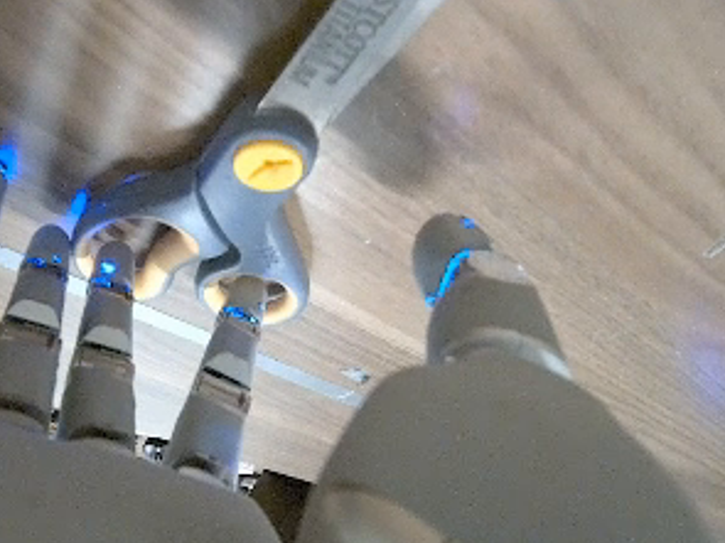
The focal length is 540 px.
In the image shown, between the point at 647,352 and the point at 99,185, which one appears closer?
the point at 99,185

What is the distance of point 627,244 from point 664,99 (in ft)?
0.142

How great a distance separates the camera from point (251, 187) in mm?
112

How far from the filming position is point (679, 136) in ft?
0.423

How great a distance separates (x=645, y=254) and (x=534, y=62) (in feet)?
0.226

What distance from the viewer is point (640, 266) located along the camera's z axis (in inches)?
6.49

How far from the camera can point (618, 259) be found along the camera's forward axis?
0.162 meters

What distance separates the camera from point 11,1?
89 mm

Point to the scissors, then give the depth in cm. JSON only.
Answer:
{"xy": [286, 143], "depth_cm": 10.6}

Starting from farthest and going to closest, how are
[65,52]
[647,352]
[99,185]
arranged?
[647,352] → [99,185] → [65,52]

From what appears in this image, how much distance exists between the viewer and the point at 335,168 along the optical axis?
129 mm

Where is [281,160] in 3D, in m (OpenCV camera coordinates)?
(-0.017, -0.020, 0.109)

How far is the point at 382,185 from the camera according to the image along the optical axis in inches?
5.31

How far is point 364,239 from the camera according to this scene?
152mm

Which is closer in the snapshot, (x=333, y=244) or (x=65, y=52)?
(x=65, y=52)

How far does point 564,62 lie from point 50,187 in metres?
0.116

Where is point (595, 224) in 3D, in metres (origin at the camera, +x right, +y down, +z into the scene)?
(0.052, -0.010, 0.149)

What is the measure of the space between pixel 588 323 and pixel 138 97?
0.478 ft
